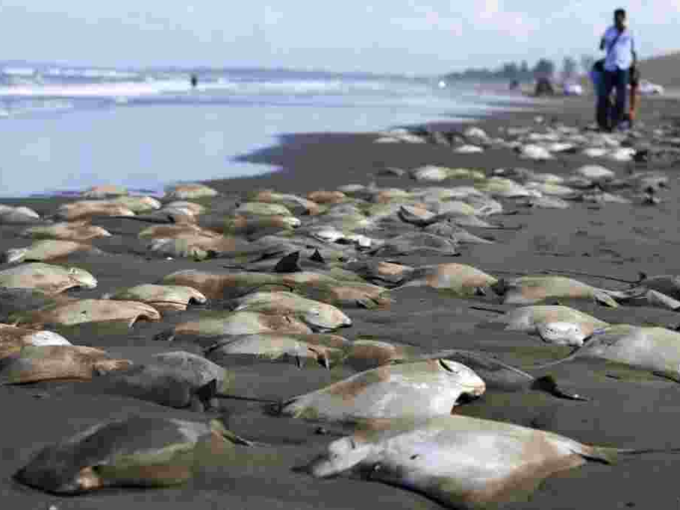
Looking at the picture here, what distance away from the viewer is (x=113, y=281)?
5420mm

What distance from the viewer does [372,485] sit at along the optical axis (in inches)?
102

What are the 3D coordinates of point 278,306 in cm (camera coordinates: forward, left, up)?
(429, 25, -20)

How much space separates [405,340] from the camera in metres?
4.28

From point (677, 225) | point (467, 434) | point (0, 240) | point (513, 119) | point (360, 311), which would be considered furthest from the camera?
point (513, 119)

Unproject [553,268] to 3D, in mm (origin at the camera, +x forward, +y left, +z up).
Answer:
(6194, -1219, -77)

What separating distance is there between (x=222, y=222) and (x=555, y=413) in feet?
13.9

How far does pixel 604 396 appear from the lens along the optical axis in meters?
3.42

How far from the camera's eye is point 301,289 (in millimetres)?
4815

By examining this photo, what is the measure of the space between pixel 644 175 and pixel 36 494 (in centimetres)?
1024

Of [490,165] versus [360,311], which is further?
[490,165]

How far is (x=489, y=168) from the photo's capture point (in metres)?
13.2

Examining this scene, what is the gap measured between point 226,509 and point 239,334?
1.53 m

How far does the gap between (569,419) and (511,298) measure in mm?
1832

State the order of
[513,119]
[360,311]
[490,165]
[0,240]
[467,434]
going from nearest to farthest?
[467,434] < [360,311] < [0,240] < [490,165] < [513,119]

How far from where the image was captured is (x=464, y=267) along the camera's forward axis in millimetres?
5353

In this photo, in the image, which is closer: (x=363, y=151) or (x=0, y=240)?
(x=0, y=240)

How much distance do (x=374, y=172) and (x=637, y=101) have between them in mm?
33650

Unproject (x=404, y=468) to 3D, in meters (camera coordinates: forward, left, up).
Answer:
(2.57, -0.15, -0.51)

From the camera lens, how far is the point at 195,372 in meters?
3.30

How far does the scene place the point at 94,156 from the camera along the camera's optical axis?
1329cm

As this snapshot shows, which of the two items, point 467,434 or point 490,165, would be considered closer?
point 467,434

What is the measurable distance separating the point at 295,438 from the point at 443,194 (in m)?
6.24
